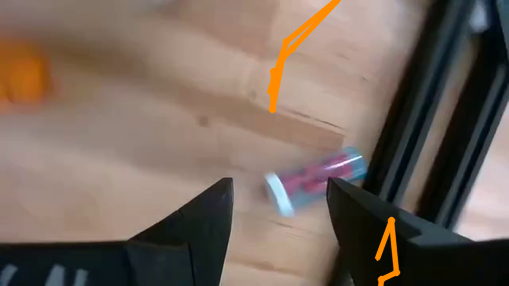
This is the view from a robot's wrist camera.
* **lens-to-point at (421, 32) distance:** 0.178 metres
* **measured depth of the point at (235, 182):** 0.168 metres
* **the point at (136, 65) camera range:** 0.145 metres
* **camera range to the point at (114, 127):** 0.147 metres
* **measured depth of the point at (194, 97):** 0.154 metres
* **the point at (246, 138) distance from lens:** 0.165 metres
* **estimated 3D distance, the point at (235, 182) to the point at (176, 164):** 0.039 metres
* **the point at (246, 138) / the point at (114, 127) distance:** 0.078 metres
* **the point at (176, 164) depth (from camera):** 0.158 metres
